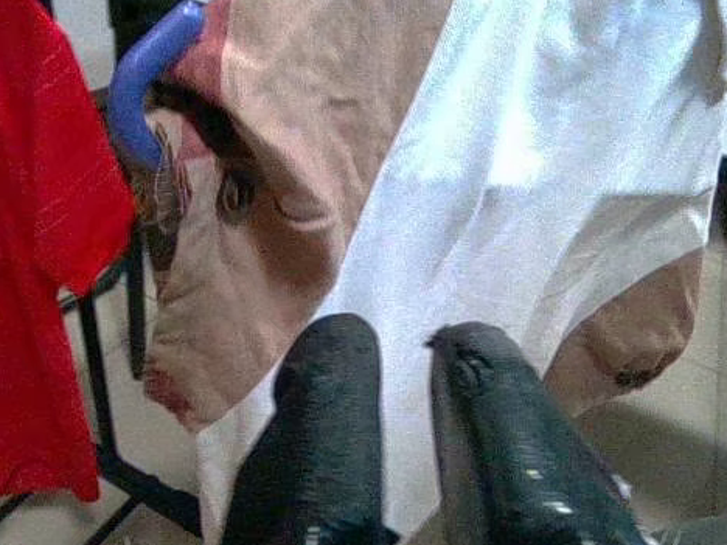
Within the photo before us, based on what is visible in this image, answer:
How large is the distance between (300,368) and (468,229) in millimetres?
167

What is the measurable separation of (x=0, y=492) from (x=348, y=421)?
88.1 centimetres

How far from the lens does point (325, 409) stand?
0.070m

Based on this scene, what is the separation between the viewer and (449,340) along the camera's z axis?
88 mm

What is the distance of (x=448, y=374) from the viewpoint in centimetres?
8.3

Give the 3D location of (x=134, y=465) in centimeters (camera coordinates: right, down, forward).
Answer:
(-35.3, 29.7, 95.2)

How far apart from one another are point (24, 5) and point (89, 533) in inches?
27.57

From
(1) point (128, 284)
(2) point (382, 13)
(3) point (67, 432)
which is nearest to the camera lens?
(2) point (382, 13)

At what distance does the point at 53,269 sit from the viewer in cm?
54.5

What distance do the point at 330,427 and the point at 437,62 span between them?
15.0 cm

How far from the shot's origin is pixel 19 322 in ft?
1.977

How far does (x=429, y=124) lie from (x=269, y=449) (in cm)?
14.9

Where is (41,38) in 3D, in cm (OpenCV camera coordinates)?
(-23.5, -17.1, 45.7)

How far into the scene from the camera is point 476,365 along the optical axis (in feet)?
0.260

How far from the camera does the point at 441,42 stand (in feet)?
0.624

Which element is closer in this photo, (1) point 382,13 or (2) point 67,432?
(1) point 382,13

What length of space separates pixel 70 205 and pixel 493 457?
535mm

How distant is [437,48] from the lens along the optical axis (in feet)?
0.623

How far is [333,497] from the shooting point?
0.195 feet

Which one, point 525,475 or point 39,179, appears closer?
point 525,475

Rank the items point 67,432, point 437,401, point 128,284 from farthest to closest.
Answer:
point 128,284, point 67,432, point 437,401

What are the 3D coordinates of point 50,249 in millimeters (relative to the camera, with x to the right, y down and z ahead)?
(-268, -20, 534)

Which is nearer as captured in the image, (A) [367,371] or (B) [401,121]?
(A) [367,371]
